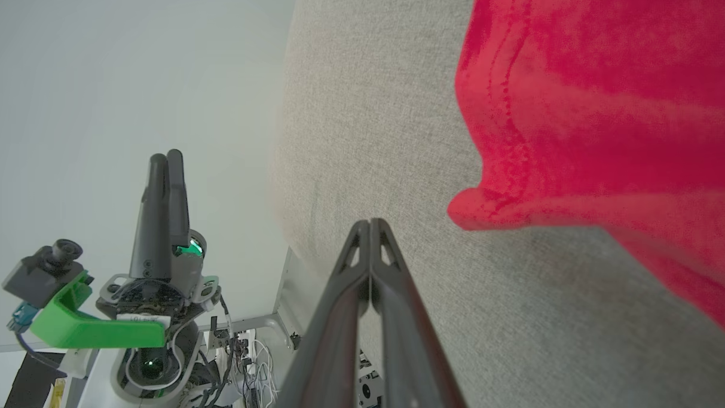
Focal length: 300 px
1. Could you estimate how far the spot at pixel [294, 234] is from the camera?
The camera depth at the spot at pixel [294, 234] is 0.334 metres.
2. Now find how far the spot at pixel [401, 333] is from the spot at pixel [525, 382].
The straight-line distance between the spot at pixel [525, 382] and the spot at pixel [401, 333] is 0.097 metres.
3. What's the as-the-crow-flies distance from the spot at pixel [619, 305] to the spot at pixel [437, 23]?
distance from the spot at pixel [619, 305] to the spot at pixel [437, 23] is roughly 0.164 metres
